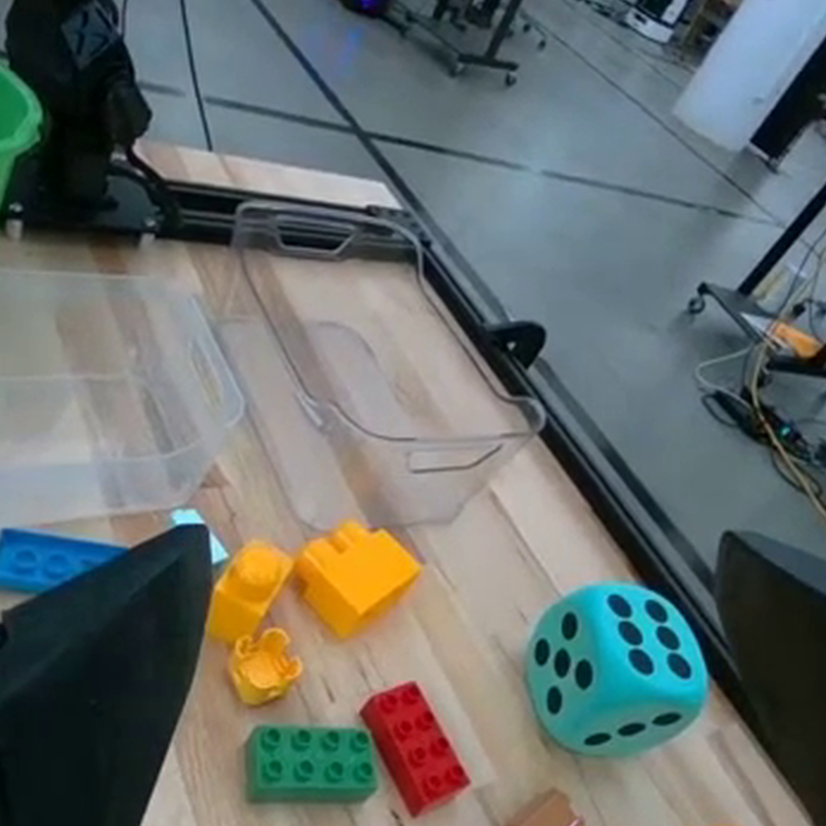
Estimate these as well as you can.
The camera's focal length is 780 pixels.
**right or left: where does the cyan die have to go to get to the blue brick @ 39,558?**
Left

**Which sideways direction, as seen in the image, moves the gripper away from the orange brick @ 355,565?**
Right

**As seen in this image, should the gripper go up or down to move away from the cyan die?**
Up

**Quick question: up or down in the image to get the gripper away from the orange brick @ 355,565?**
Up

